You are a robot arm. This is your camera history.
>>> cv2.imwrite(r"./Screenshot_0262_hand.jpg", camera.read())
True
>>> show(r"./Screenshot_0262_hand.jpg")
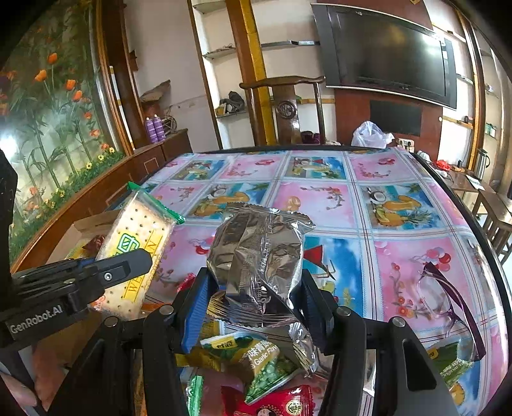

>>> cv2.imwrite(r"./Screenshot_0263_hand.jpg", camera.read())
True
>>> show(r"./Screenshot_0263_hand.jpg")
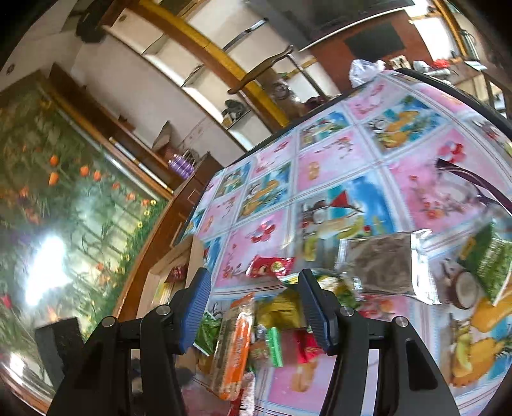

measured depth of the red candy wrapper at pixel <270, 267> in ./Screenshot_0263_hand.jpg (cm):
23.0
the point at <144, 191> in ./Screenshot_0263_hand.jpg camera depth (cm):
135.8
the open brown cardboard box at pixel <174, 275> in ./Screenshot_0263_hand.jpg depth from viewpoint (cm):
36.7
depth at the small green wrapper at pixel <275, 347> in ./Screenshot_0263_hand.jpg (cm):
15.4
